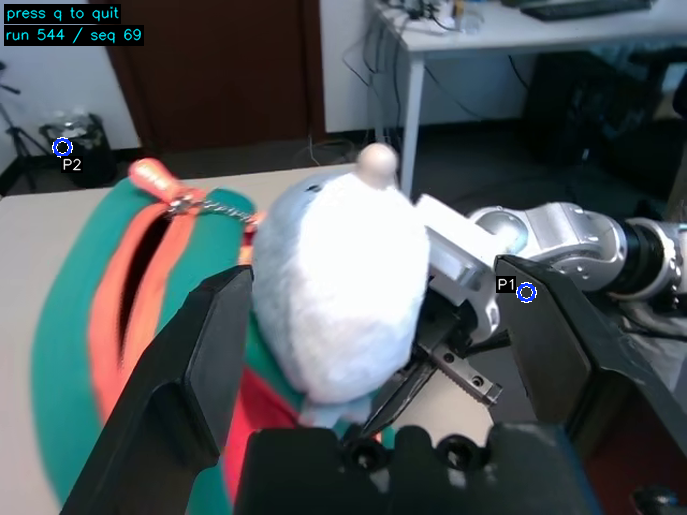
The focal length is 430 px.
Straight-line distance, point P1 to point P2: 236.9 cm.
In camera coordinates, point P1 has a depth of 10.4 cm.
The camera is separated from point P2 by 195.6 cm.
